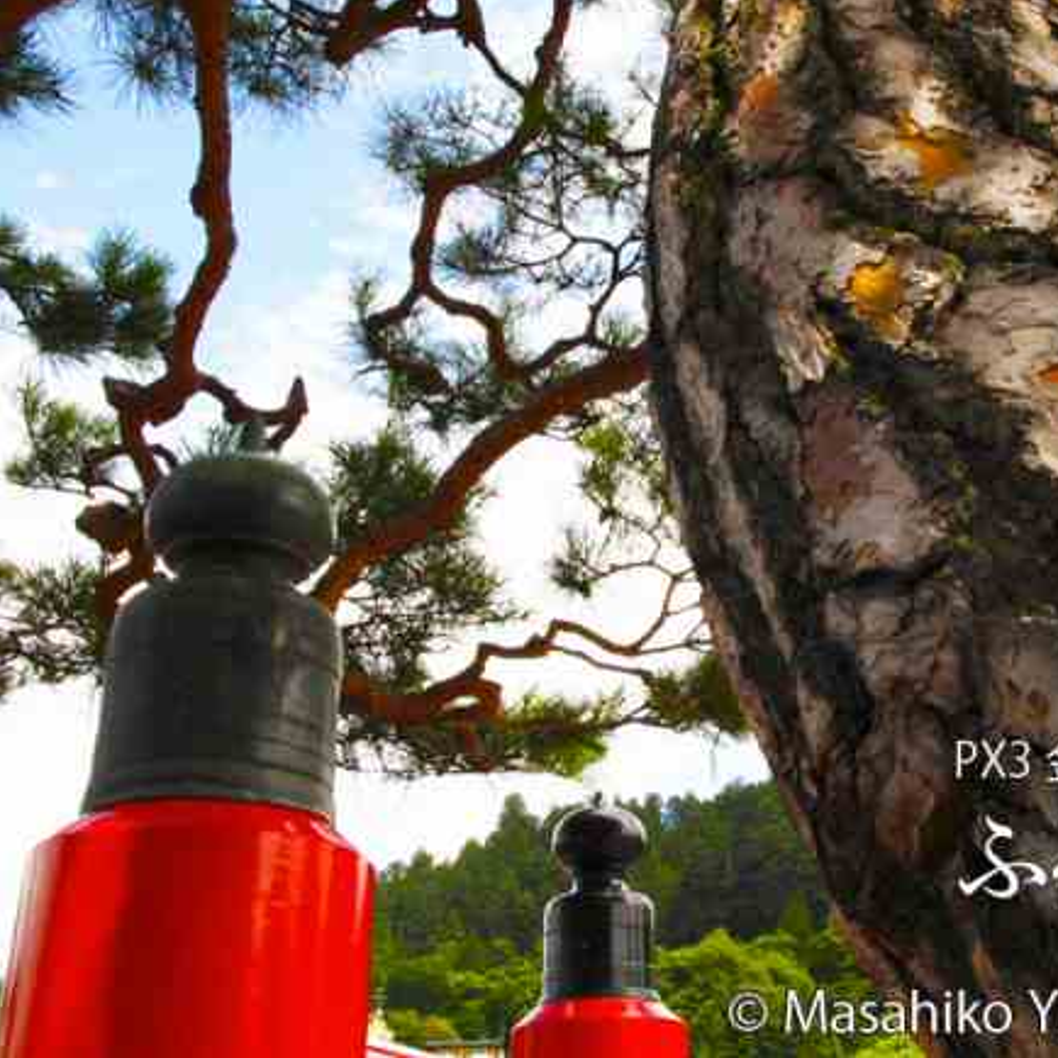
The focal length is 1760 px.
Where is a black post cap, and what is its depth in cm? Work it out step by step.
Location: (225, 647)
Opposite edges: (201, 793), (254, 452)
Size in the image = √((254 - 201)² + (793 - 452)²) = 345 px
Real size ≈ 39.0 cm
Depth = focal length · real size / size in the image = 1760 · 39.0 / 345 = 199.0 cm
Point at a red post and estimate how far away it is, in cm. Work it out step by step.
Location: (205, 805)
Opposite edges: (171, 1054), (259, 454)
Size in the image = √((259 - 171)² + (1054 - 454)²) = 606 px
Real size ≈ 64.2 cm
Depth = focal length · real size / size in the image = 1760 · 64.2 / 606 = 186.5 cm
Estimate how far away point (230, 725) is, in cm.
192.4
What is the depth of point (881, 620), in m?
1.389
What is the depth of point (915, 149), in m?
1.712
